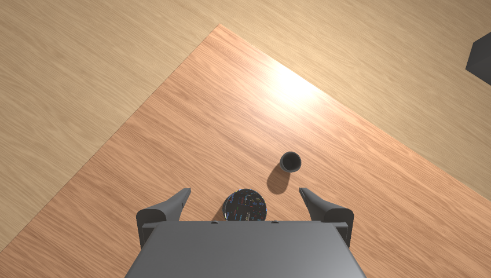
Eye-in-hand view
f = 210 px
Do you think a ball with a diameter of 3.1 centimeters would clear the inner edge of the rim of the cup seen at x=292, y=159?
yes
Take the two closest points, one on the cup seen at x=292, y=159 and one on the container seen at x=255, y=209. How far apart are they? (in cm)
9.8
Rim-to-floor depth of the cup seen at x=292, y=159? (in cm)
3.6
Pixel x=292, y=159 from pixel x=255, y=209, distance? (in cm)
15.3
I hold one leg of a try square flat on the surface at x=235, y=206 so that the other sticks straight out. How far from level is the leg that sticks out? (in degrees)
90
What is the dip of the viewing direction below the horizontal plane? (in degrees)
71
